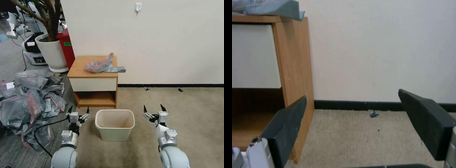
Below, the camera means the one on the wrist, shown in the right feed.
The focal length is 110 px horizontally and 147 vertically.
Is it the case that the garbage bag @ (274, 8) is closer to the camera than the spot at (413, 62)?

Yes

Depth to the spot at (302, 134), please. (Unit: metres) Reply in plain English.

The spot at (302, 134) sits 0.567 m from the camera.

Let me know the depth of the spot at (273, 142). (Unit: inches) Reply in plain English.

Measured from the camera, the spot at (273, 142) is 2.8 in away.

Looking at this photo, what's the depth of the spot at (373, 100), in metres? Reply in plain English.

Looking through the camera, the spot at (373, 100) is about 0.779 m away.

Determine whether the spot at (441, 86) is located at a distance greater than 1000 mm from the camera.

No

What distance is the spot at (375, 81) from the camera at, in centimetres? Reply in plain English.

The distance from the camera to the spot at (375, 81) is 73.1 cm.

